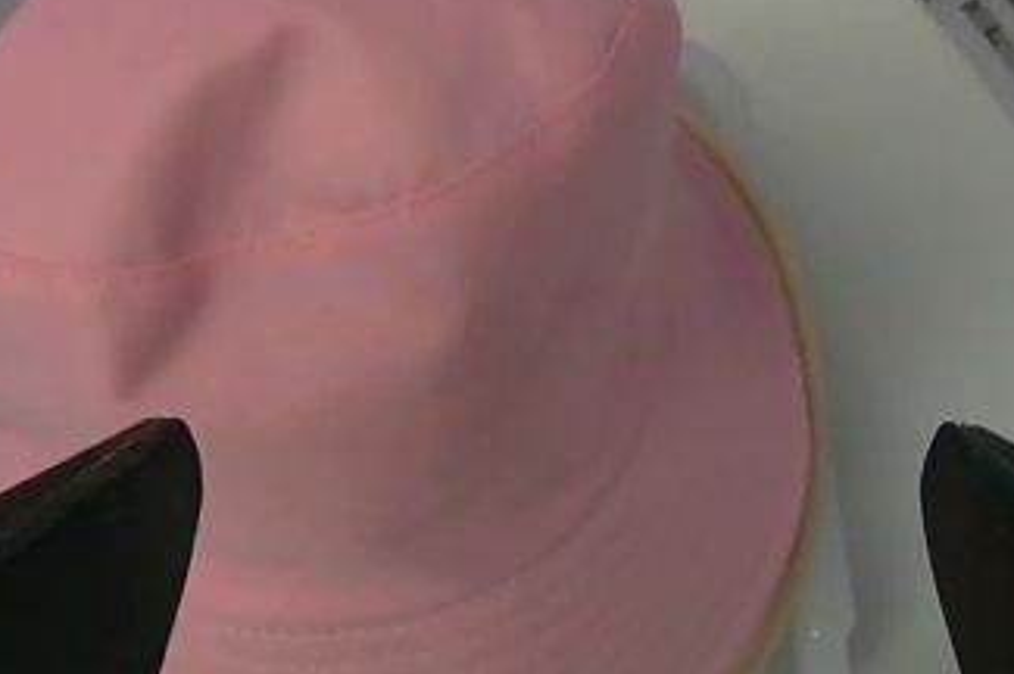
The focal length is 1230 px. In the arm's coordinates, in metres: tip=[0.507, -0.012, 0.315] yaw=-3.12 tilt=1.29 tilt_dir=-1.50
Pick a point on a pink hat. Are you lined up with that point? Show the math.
Pink hat: pixel (347, 310)
Spot straight below the gripper: (657, 603)
Offset right in the picture ≈ -0.041 m
Offset up in the picture ≈ 0.036 m
Picture right, in the arm's axes = (cos(yaw), sin(yaw)) = (cos(-3.12), sin(-3.12)) = (-1.000, -0.022)
Picture up, in the arm's axes = (-sin(yaw), cos(yaw)) = (0.022, -1.000)
Move = offset right × picture right + offset up × picture up = -0.041 × (-1.000, -0.022) + 0.036 × (0.022, -1.000) = (0.042, -0.035) m
Goal = tip + move = (0.507, -0.012) + (0.042, -0.035) = (0.549, -0.047) m
Length of the move = √(0.042² + (-0.035)²) = 0.055 m
Lined up (within 0.02 m)? 0.055 ≥ 0.02, so no
